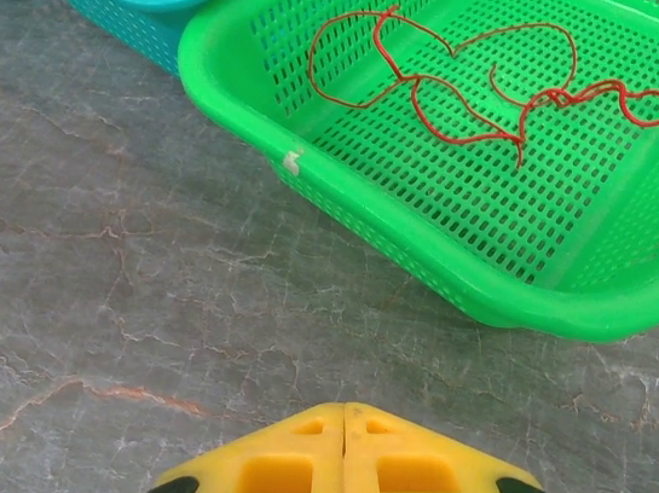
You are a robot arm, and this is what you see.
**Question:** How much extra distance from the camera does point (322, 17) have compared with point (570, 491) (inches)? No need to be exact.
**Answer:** 3 inches

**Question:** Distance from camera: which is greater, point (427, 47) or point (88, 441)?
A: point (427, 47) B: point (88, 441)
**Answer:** A

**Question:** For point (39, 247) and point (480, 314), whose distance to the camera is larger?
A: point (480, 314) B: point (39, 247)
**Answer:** B

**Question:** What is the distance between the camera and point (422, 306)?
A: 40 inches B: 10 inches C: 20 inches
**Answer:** B

